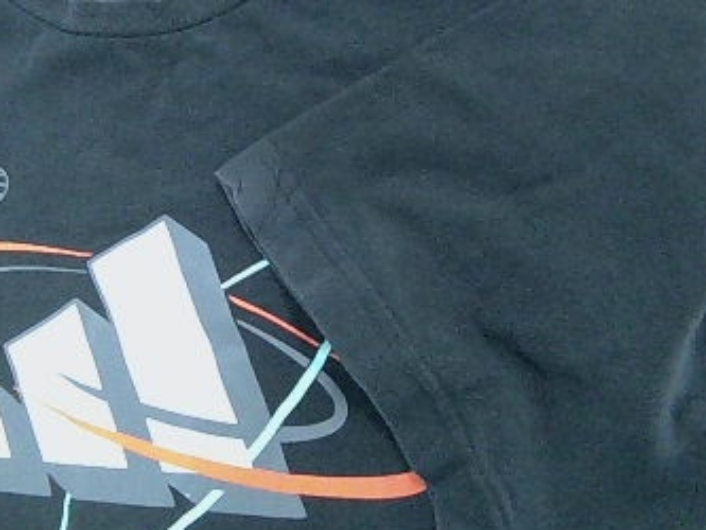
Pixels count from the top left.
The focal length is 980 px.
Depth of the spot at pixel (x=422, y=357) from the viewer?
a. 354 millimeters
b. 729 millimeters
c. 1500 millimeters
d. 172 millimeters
a
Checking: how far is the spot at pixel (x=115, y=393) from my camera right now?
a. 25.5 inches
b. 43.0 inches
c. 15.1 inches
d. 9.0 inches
c
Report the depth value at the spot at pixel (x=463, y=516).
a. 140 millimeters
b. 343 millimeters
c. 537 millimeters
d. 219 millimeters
b
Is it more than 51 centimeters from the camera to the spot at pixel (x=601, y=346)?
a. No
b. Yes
a
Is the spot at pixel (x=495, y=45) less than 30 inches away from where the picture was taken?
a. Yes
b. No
a
